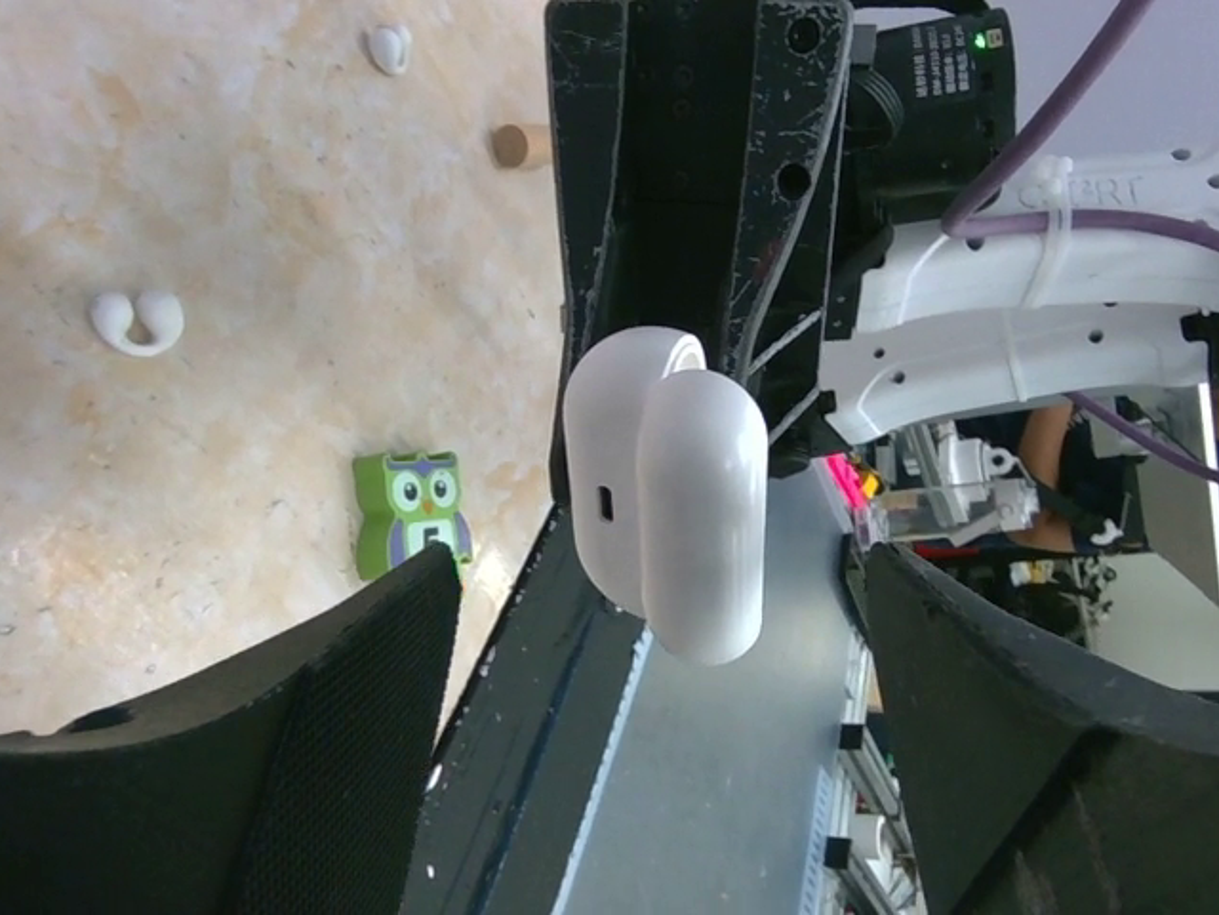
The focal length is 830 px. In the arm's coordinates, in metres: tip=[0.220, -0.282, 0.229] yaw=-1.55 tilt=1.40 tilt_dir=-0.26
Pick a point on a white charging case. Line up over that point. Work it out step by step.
White charging case: at (680, 488)
Spot straight below the gripper: (62, 647)
Error right in the picture ≈ -0.008 m (measured in the arm's xy plane; from this camera angle, the point appears right of the landing spot)
Error up in the picture ≈ 0.011 m
Picture right, in the arm's axes = (cos(yaw), sin(yaw)) = (cos(-1.55), sin(-1.55)) = (0.021, -1.000)
Picture up, in the arm's axes = (-sin(yaw), cos(yaw)) = (1.000, 0.021)
Move = error right × picture right + error up × picture up = -0.008 × (0.021, -1.000) + 0.011 × (1.000, 0.021) = (0.011, 0.008) m
Goal = tip + move = (0.220, -0.282) + (0.011, 0.008) = (0.231, -0.274) m
Distance to move = √(0.011² + 0.008²) = 0.014 m
Lined up before moving (within 0.02 m)? 0.014 < 0.02, so yes
